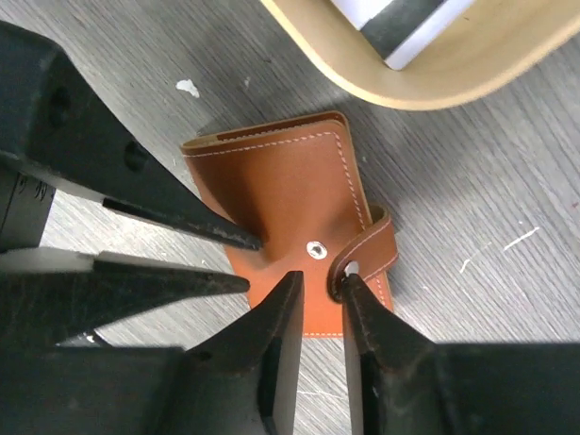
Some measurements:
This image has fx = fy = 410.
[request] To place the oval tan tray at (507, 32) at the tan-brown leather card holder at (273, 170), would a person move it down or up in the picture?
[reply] down
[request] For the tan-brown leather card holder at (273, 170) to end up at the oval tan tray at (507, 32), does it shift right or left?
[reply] right
